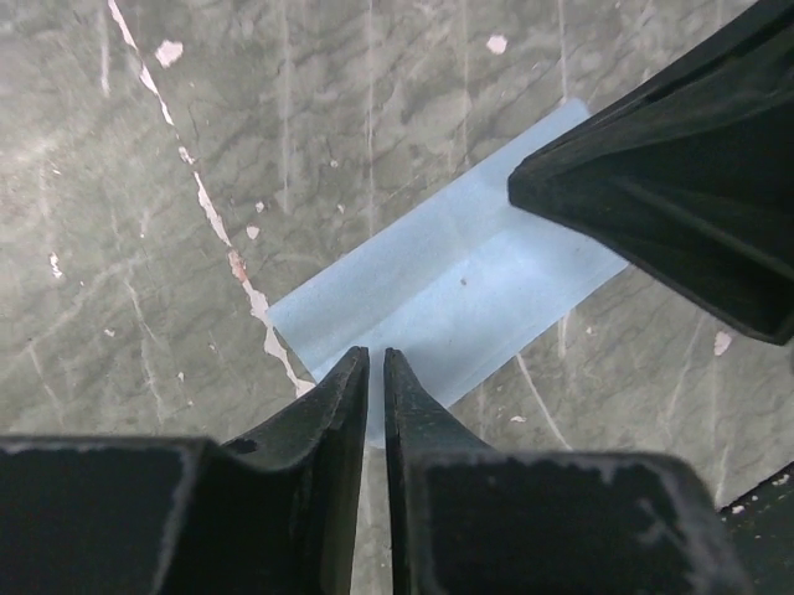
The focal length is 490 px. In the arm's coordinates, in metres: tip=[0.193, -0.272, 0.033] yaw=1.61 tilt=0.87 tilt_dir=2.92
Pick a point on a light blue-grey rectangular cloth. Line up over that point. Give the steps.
Light blue-grey rectangular cloth: at (469, 275)
Going straight down, the gripper lands at: (380, 350)
Gap right in the picture ≈ 0.033 m
Gap up in the picture ≈ 0.027 m
Picture right, in the arm's axes = (cos(yaw), sin(yaw)) = (cos(1.61), sin(1.61)) = (-0.039, 0.999)
Picture up, in the arm's axes = (-sin(yaw), cos(yaw)) = (-0.999, -0.039)
Move = gap right × picture right + gap up × picture up = 0.033 × (-0.039, 0.999) + 0.027 × (-0.999, -0.039) = (-0.028, 0.032) m
Target = tip + move = (0.193, -0.272) + (-0.028, 0.032) = (0.165, -0.240) m
Length of the move = √((-0.028)² + 0.032²) = 0.043 m
Lined up already (within 0.02 m)? 0.043 ≥ 0.02, so no
